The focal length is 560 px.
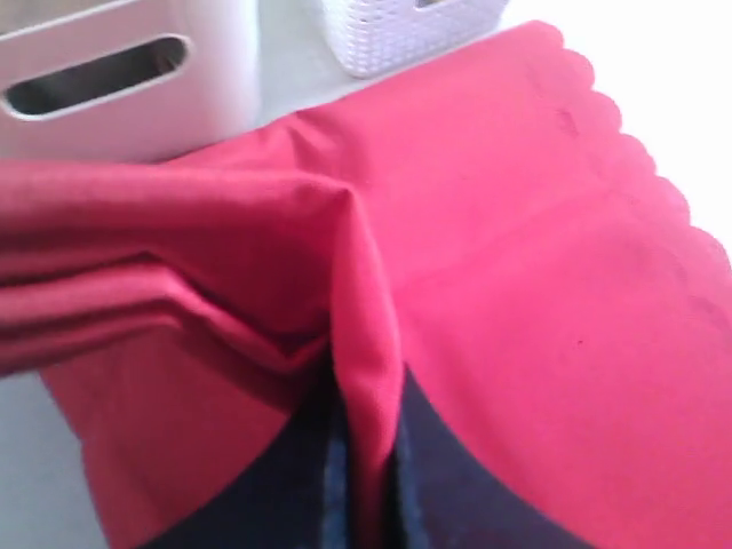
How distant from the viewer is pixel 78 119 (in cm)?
25.6

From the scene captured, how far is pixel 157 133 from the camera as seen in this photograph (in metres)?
0.292

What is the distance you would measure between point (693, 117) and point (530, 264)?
0.517ft

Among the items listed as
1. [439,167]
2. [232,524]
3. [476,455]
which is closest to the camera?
[232,524]

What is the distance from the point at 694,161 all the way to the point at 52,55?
1.163 ft

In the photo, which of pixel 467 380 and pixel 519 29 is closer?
pixel 467 380

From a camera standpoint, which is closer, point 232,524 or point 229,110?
point 232,524

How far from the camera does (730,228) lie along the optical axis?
338mm

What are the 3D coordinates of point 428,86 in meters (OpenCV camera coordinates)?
(0.042, -0.108, 0.373)

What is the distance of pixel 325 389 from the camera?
100 mm

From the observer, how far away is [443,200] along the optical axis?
334 millimetres

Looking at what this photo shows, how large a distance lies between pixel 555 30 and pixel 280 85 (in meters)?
0.193

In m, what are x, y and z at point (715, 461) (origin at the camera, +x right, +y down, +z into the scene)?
(0.176, 0.106, 0.284)

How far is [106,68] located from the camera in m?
0.274

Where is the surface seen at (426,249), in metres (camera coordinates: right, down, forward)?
(0.036, 0.000, 0.322)

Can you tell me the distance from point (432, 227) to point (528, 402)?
0.108 meters

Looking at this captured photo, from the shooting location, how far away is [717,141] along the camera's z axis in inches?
14.24

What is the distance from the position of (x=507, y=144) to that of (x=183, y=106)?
194 mm

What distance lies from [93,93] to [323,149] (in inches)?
4.99

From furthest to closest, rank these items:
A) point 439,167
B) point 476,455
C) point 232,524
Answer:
point 439,167, point 476,455, point 232,524

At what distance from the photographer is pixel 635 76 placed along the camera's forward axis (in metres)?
0.379

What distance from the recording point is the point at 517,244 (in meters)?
0.328

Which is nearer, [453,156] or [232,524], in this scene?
[232,524]
